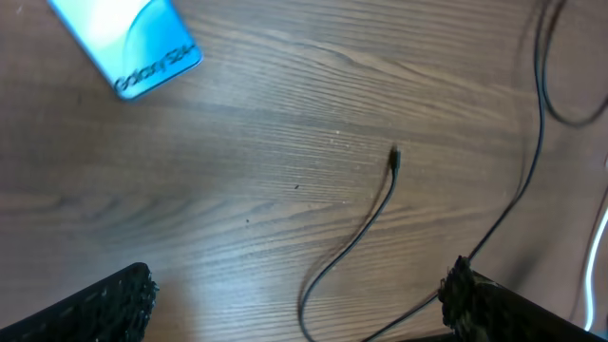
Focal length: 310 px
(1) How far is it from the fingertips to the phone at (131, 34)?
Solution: 239 mm in a straight line.
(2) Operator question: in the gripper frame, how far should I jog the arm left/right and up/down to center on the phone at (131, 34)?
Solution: Move the gripper 134 mm to the left and 63 mm up.
